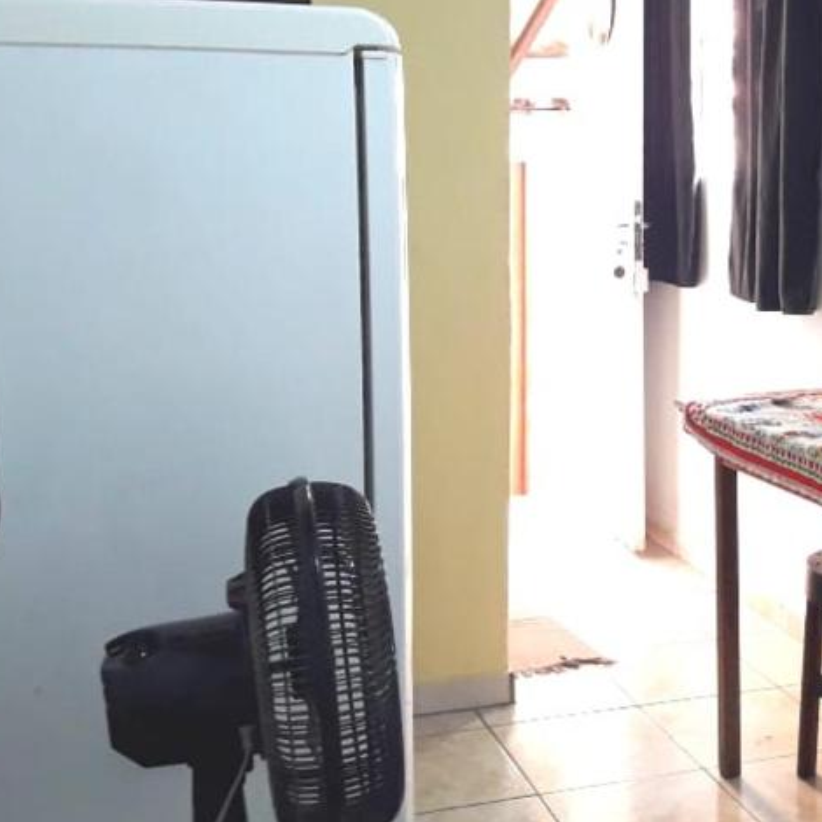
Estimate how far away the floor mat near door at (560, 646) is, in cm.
381.6
